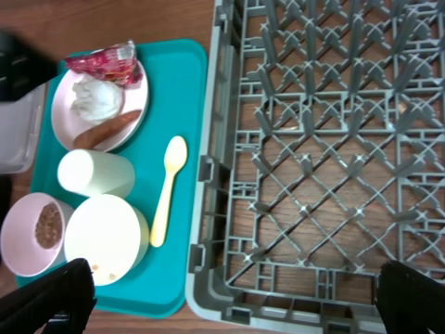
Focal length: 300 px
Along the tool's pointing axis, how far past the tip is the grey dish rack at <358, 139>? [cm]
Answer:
28.3 cm forward.
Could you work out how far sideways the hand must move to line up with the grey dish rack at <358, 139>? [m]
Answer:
For the grey dish rack at <358, 139>: 0.152 m to the right.
